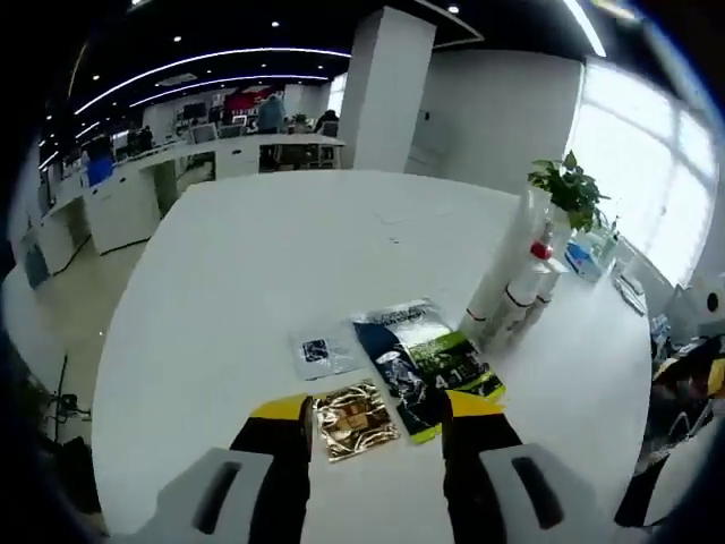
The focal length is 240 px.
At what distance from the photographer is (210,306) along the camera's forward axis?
0.241 metres

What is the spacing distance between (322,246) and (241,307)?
6.81 inches

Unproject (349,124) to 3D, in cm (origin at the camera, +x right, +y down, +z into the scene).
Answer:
(-27.1, -185.7, 225.3)

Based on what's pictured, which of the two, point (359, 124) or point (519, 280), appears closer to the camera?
point (519, 280)

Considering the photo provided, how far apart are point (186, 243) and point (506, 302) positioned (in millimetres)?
498

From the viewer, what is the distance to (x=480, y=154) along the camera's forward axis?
2.307 metres

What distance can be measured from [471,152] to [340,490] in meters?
3.139

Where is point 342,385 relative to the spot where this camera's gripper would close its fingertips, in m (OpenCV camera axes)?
(-0.025, 0.039, 0.080)

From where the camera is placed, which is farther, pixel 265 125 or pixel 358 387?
pixel 265 125

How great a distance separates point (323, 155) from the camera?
110.68 inches

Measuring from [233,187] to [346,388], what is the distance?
2.190ft

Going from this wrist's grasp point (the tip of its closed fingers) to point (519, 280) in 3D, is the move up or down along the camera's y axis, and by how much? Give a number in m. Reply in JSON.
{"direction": "up", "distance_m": 0.057}

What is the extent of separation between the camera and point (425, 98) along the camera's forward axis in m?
2.648

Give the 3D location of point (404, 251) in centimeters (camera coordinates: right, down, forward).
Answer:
(5.5, -6.3, 41.1)

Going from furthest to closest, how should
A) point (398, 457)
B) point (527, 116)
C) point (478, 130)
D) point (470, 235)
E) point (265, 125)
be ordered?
point (265, 125), point (478, 130), point (527, 116), point (470, 235), point (398, 457)

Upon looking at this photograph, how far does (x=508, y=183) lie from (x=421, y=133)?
156.6 centimetres

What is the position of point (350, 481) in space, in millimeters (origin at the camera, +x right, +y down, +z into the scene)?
(-17, 146, 137)

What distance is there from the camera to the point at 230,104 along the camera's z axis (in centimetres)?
276.0

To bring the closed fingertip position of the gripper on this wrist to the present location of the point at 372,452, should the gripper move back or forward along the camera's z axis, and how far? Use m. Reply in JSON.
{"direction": "forward", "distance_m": 0.035}

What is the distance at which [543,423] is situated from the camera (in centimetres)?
18.5

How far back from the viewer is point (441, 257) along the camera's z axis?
416 millimetres

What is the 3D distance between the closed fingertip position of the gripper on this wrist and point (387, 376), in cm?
9.9

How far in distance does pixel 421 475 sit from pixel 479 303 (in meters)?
0.181

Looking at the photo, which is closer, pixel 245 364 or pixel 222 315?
pixel 245 364

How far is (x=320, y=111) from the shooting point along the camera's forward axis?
4.678 m

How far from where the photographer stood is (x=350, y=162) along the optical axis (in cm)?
240.5

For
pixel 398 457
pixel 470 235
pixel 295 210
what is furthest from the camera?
pixel 470 235
